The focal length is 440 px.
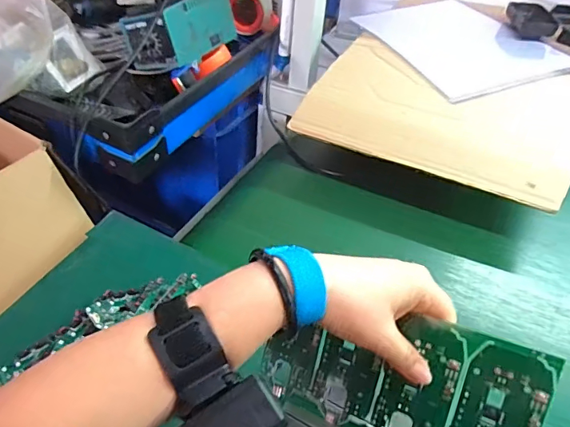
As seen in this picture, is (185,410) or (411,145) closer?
(185,410)

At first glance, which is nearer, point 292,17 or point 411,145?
point 411,145

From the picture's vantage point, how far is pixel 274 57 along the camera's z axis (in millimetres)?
840

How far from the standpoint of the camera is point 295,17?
0.767 meters

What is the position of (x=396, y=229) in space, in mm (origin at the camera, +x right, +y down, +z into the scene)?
(145, 24, 636)

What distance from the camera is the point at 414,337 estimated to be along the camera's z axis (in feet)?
1.070

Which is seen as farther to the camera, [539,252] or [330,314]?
[539,252]

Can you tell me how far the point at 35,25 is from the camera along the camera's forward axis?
0.667m

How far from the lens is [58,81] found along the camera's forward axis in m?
0.702

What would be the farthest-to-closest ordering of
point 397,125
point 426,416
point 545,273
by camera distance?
point 397,125, point 545,273, point 426,416

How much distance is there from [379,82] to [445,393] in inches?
18.64

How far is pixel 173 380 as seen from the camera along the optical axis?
9.72 inches

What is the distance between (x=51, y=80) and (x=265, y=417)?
0.667m

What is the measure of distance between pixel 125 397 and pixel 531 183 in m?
0.517

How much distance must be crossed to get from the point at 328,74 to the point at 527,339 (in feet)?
1.446

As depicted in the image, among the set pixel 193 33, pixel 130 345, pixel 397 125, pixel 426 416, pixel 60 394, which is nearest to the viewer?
pixel 60 394

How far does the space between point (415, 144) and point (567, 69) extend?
0.876ft

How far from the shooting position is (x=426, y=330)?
323mm

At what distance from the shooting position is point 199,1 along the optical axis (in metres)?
0.699

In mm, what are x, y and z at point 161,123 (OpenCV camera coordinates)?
(-176, -127, 614)

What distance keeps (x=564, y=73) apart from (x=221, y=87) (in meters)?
0.486

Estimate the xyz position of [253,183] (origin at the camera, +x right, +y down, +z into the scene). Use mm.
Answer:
(-51, -43, 668)

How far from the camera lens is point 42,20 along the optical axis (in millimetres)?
671
